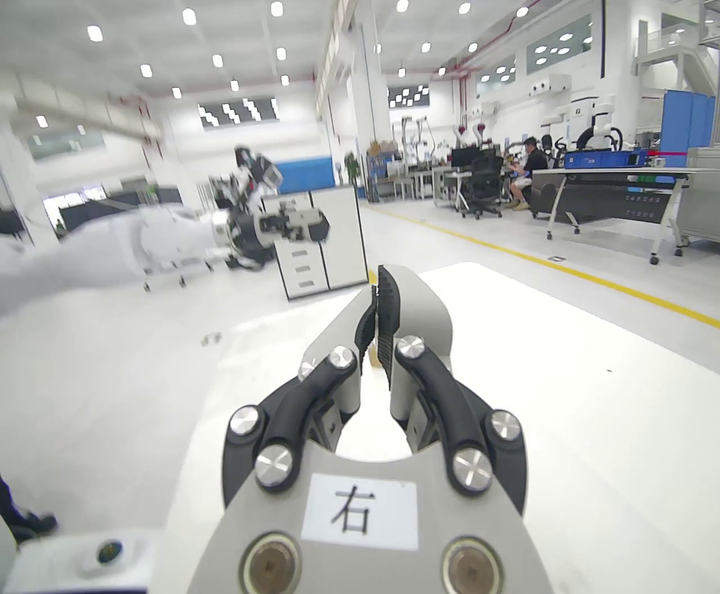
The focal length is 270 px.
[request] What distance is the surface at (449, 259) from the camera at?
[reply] 9.6 feet
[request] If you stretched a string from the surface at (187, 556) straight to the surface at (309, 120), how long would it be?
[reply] 23.9 feet
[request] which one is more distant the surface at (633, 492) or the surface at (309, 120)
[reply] the surface at (309, 120)
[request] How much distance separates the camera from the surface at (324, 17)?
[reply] 13.4 feet
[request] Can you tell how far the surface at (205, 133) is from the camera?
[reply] 18.7 feet
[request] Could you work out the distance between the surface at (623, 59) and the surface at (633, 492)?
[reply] 22.7 feet
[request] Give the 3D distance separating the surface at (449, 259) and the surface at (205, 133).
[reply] 20.2 feet
